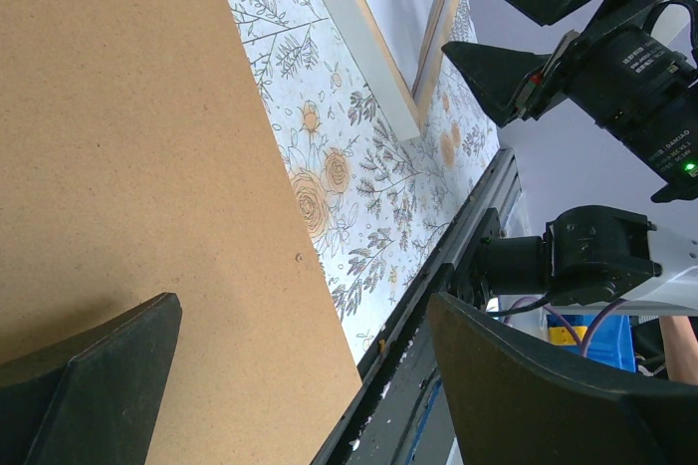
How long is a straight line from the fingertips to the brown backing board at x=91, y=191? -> approx 8.3 centimetres
